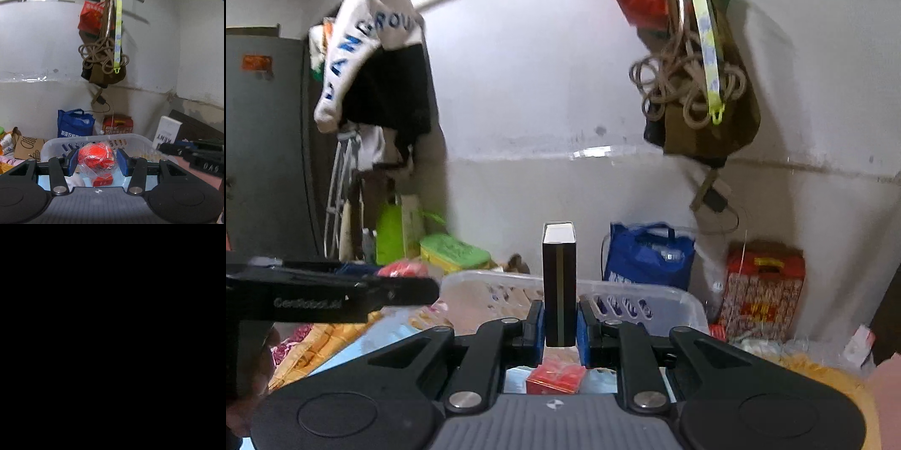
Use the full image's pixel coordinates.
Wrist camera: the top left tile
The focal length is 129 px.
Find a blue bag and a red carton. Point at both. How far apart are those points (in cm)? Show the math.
Blue bag: at (75, 124), depth ≈ 84.0 cm
Red carton: at (118, 124), depth ≈ 105.4 cm
Offset across the image ≈ 32.0 cm
Depth offset = 105.4 - 84.0 = 21.4 cm
Straight-line distance = √(offset across the image² + depth offset²) = √(32.0² + 21.4²) = 38.5 cm
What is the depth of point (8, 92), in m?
0.754
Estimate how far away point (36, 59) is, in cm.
74.6
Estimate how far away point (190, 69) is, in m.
0.952
